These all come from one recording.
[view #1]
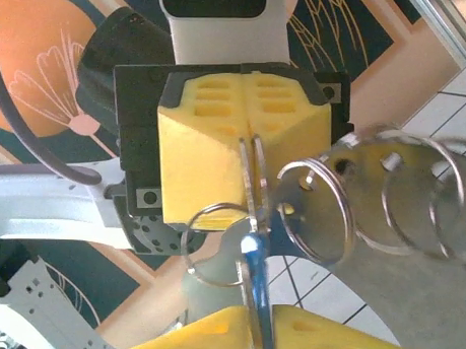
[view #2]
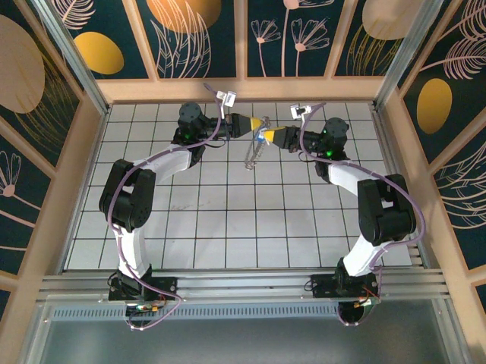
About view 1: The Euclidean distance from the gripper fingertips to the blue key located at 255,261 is 2.4 cm.
